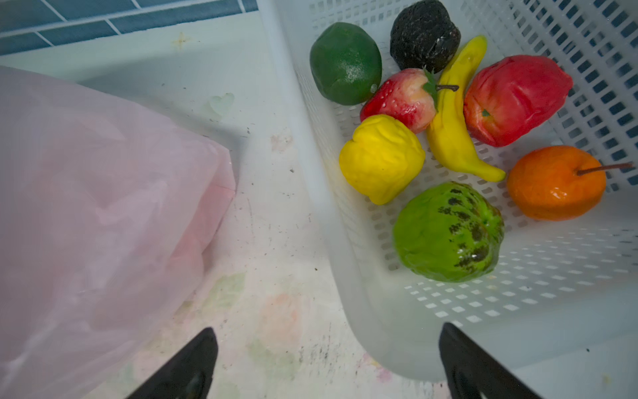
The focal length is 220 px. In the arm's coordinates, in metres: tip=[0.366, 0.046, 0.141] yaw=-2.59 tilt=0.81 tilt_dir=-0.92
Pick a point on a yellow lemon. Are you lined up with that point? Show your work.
Yellow lemon: at (381, 156)
Spot straight below the gripper: (334, 309)
Gap right in the image ~ 0.040 m
Gap up in the image ~ 0.108 m
Image right, in the arm's axes = (cos(yaw), sin(yaw)) = (cos(-2.59), sin(-2.59)) = (-0.852, -0.524)
Image up, in the arm's axes = (-sin(yaw), cos(yaw)) = (0.524, -0.852)
Move = gap right * image right + gap up * image up = 0.040 * (-0.852, -0.524) + 0.108 * (0.524, -0.852) = (0.023, -0.113) m
Goal = tip + move = (0.366, 0.046) + (0.023, -0.113) = (0.389, -0.067) m
Distance to move = sqrt(0.023**2 + (-0.113)**2) = 0.115 m
Lined up (within 0.02 m)? 0.115 >= 0.02, so no
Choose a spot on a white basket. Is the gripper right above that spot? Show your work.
White basket: at (345, 276)
Spot straight below the gripper: (334, 309)
Gap right in the image ~ 0.010 m
Gap up in the image ~ 0.022 m
Image right, in the arm's axes = (cos(yaw), sin(yaw)) = (cos(-2.59), sin(-2.59)) = (-0.852, -0.524)
Image up, in the arm's axes = (-sin(yaw), cos(yaw)) = (0.524, -0.852)
Move = gap right * image right + gap up * image up = 0.010 * (-0.852, -0.524) + 0.022 * (0.524, -0.852) = (0.003, -0.024) m
Goal = tip + move = (0.366, 0.046) + (0.003, -0.024) = (0.369, 0.022) m
Distance to move = sqrt(0.003**2 + (-0.024)**2) = 0.024 m
Lined up (within 0.02 m)? 0.024 >= 0.02, so no
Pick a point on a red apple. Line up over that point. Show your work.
Red apple: at (515, 98)
Spot straight below the gripper: (334, 309)
Gap right in the image ~ 0.153 m
Gap up in the image ~ 0.156 m
Image right, in the arm's axes = (cos(yaw), sin(yaw)) = (cos(-2.59), sin(-2.59)) = (-0.852, -0.524)
Image up, in the arm's axes = (-sin(yaw), cos(yaw)) = (0.524, -0.852)
Move = gap right * image right + gap up * image up = 0.153 * (-0.852, -0.524) + 0.156 * (0.524, -0.852) = (-0.049, -0.213) m
Goal = tip + move = (0.366, 0.046) + (-0.049, -0.213) = (0.317, -0.167) m
Distance to move = sqrt((-0.049)**2 + (-0.213)**2) = 0.219 m
Lined up already (within 0.02 m)? 0.219 >= 0.02, so no
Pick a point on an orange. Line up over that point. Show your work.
Orange: at (555, 184)
Spot straight below the gripper: (334, 309)
Gap right in the image ~ 0.179 m
Gap up in the image ~ 0.092 m
Image right, in the arm's axes = (cos(yaw), sin(yaw)) = (cos(-2.59), sin(-2.59)) = (-0.852, -0.524)
Image up, in the arm's axes = (-sin(yaw), cos(yaw)) = (0.524, -0.852)
Move = gap right * image right + gap up * image up = 0.179 * (-0.852, -0.524) + 0.092 * (0.524, -0.852) = (-0.104, -0.172) m
Goal = tip + move = (0.366, 0.046) + (-0.104, -0.172) = (0.262, -0.126) m
Distance to move = sqrt((-0.104)**2 + (-0.172)**2) = 0.201 m
Lined up already (within 0.02 m)? 0.201 >= 0.02, so no
